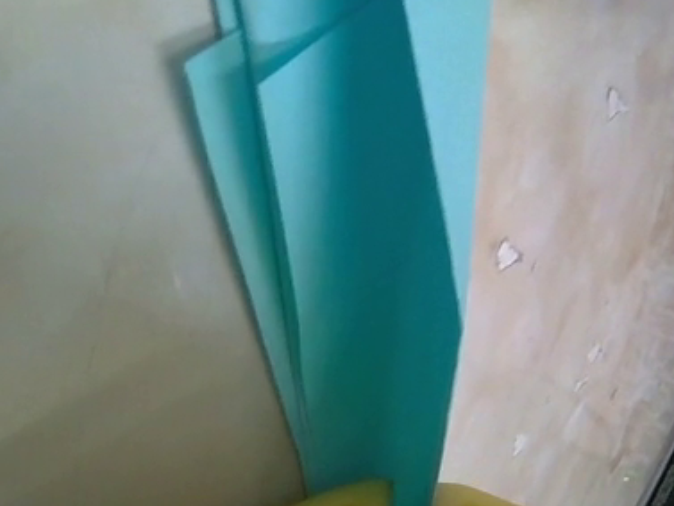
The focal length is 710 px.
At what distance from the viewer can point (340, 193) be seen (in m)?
0.076

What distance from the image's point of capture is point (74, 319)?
0.057m

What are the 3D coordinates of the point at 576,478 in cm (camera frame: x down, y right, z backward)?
(6.9, 7.4, -21.0)

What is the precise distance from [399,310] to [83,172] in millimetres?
43

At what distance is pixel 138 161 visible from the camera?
2.29 inches

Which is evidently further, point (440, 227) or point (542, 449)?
point (542, 449)

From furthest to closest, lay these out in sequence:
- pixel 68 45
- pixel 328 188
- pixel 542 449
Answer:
pixel 542 449 → pixel 328 188 → pixel 68 45

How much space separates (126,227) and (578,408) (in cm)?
16.3

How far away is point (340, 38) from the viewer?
0.070m

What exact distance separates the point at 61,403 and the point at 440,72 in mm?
51

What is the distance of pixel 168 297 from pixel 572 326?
0.125 metres

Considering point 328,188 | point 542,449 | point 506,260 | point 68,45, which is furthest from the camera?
point 542,449

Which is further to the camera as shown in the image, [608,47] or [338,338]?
[608,47]

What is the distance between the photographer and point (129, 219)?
0.193 feet

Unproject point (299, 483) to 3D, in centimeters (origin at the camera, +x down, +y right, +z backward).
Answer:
(2.9, -0.5, -8.8)

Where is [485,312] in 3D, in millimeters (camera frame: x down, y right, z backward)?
(10, 26, -121)

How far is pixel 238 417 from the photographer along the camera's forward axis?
0.076 metres

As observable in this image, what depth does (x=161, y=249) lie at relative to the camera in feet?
0.204

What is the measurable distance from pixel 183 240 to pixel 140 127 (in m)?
0.011

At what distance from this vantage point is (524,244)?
128 mm

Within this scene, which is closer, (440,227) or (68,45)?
(68,45)

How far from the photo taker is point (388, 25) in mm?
72

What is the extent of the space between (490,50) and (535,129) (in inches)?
0.95
